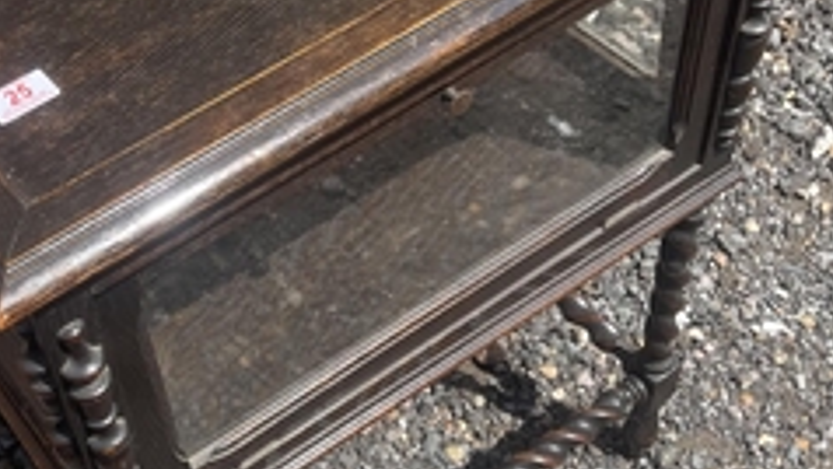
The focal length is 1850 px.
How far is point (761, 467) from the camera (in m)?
1.541
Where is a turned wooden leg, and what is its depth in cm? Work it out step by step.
Pixel: (663, 334)
Opposite edges: (638, 453), (687, 218)
Size in the image = sqrt((687 - 638)^2 + (453 - 218)^2) = 240 px
Actual size ≈ 18.7 cm
Depth = focal length * actual size / size in the image = 1850 * 18.7 / 240 = 144.1 cm
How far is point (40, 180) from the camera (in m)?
0.967
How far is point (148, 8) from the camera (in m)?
1.044
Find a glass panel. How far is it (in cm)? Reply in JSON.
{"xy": [407, 211], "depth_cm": 118.4}
